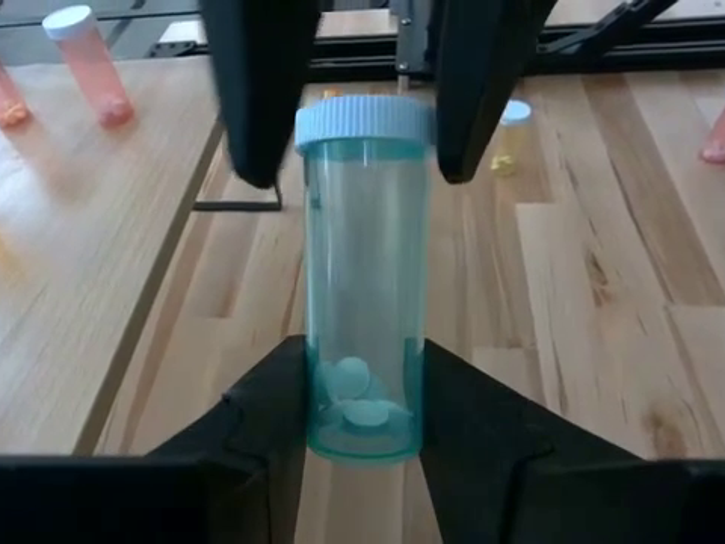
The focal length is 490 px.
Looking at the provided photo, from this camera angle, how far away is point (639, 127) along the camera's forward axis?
0.484 m

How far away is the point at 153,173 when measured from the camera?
0.256 m

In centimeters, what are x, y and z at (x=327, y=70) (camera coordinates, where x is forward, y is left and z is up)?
(56.2, 4.2, 23.2)

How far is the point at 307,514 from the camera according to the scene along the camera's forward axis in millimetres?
281

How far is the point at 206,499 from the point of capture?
0.034m

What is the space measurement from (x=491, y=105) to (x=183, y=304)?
0.338 metres

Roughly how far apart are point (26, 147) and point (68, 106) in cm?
4.4

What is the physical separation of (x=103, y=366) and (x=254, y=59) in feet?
0.486

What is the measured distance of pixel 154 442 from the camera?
0.311m

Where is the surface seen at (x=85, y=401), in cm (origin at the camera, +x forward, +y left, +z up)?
(17.3, 10.3, -4.8)

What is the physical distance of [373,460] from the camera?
9.0 cm

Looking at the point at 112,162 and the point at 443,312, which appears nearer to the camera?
the point at 112,162

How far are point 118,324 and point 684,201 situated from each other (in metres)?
0.435

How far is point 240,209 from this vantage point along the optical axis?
17.54 inches

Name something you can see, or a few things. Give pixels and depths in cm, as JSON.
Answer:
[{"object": "teal-green medicine bottle", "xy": [361, 287], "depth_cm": 9.0}]

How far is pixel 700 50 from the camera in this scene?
1.726ft

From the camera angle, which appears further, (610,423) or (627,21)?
(627,21)

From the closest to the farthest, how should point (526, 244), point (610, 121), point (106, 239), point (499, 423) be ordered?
point (499, 423)
point (106, 239)
point (526, 244)
point (610, 121)
